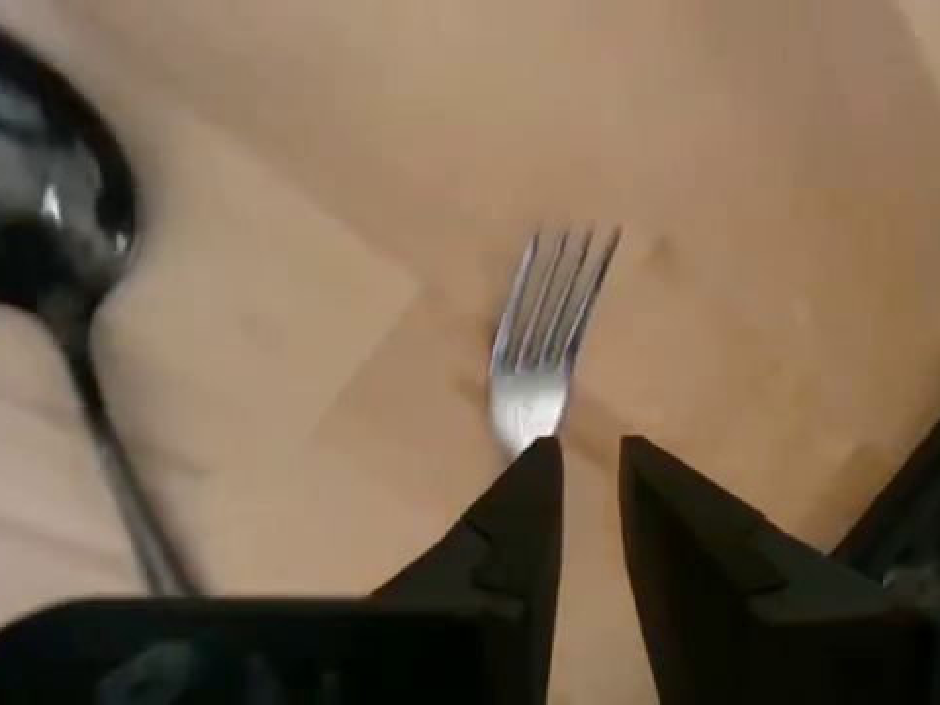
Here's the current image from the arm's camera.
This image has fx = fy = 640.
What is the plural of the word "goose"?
Geese
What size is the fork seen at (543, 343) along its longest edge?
7 centimetres.
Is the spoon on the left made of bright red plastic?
No, the spoon on the left is dark and shiny, not bright red.
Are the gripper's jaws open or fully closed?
The jaws are slightly open, with a gap between their tips.
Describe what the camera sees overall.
A silver fork and a dark, shiny spoon rest on a light brown surface. Black gripper jaws reach in from the bottom, close to the fork, and another dark object is partly visible at the right edge. The picture is somewhat blurry.
